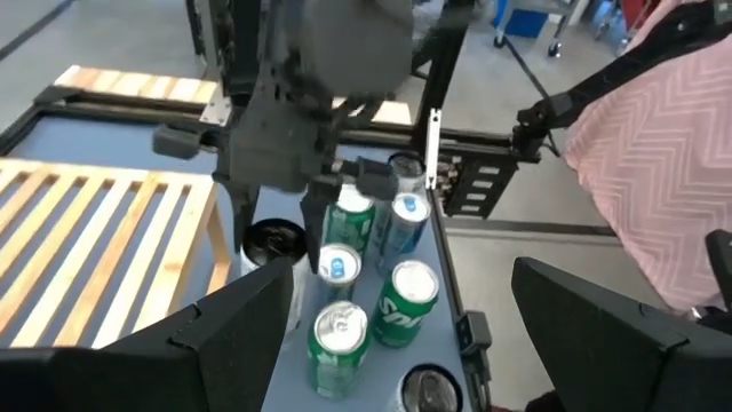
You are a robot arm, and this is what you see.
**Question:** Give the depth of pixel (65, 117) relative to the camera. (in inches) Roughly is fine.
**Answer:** Roughly 28 in

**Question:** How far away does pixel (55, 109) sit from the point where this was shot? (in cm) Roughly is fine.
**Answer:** Roughly 71 cm

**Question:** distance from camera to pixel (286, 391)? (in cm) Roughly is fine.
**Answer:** Roughly 44 cm

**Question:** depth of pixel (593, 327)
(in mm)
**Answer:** Roughly 74 mm

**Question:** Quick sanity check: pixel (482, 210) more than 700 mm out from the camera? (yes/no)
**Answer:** Yes

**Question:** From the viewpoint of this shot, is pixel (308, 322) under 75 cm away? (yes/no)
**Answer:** Yes

